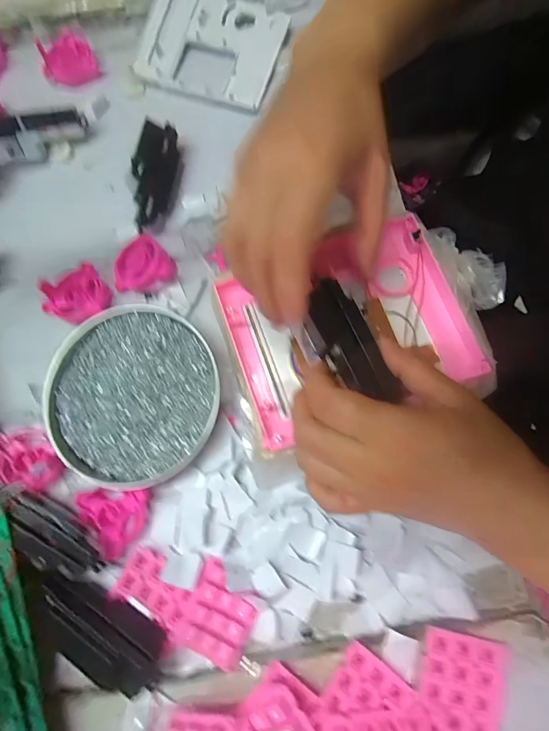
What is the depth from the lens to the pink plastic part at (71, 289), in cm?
31.0
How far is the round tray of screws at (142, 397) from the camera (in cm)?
28.5
